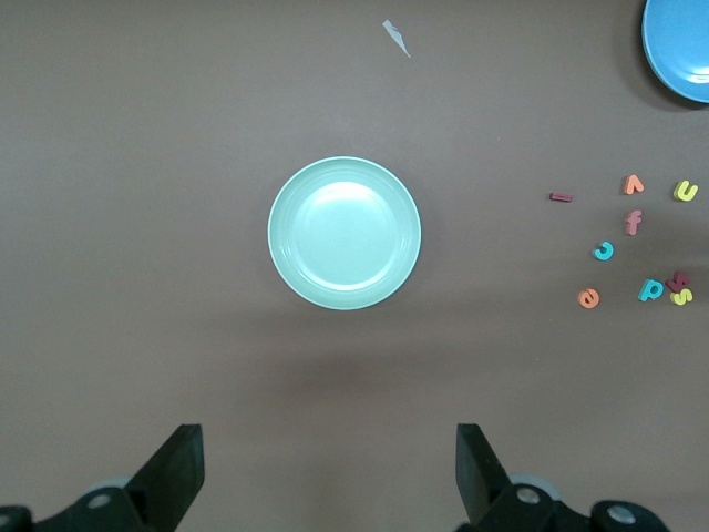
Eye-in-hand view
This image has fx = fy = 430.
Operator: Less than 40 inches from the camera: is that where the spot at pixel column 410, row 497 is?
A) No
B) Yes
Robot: B
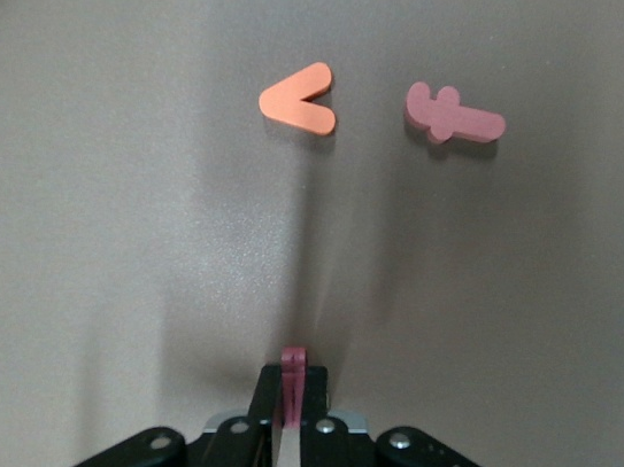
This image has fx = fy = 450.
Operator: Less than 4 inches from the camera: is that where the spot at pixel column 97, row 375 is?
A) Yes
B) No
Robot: B
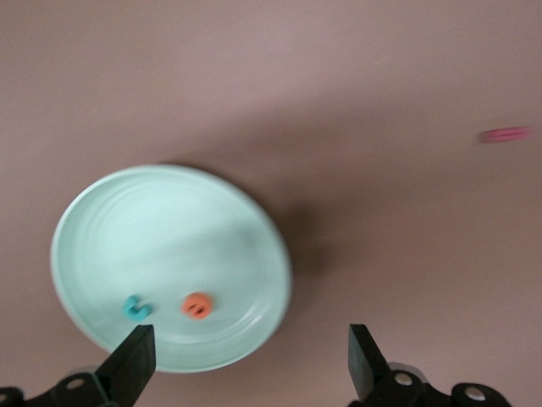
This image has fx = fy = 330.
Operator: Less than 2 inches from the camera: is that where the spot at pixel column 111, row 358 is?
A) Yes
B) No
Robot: B
